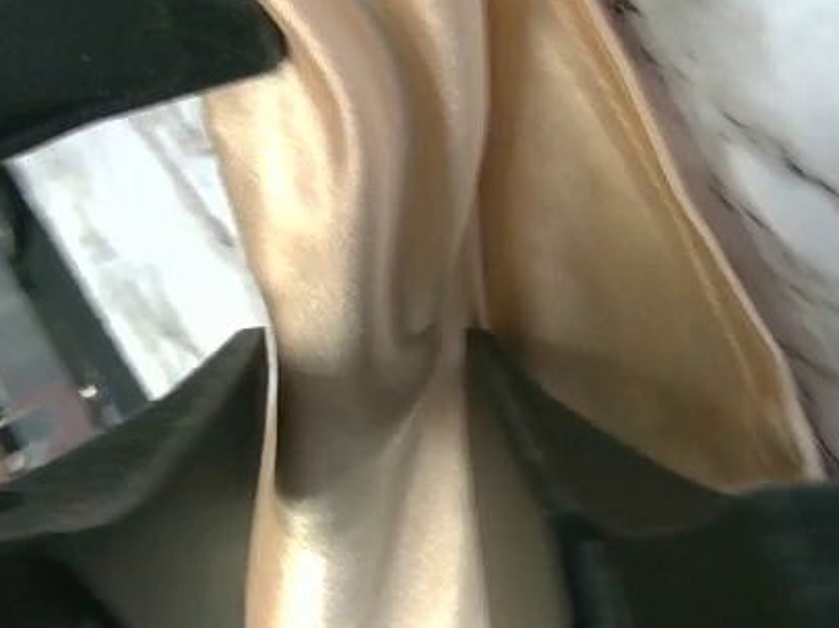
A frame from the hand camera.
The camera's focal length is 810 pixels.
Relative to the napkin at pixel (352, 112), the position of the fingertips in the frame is lower.
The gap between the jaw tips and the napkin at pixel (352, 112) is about 53mm.
